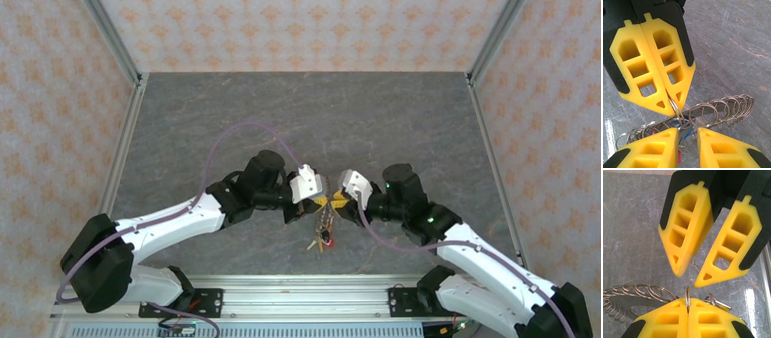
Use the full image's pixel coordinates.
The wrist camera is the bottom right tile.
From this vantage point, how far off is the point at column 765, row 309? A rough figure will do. 0.24 meters
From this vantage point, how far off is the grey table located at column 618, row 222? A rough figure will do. 0.38 meters
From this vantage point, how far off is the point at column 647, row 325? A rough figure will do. 0.06 meters
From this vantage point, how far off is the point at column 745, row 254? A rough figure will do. 0.08 meters
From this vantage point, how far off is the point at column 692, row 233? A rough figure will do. 0.09 meters
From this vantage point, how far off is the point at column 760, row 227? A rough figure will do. 0.07 meters
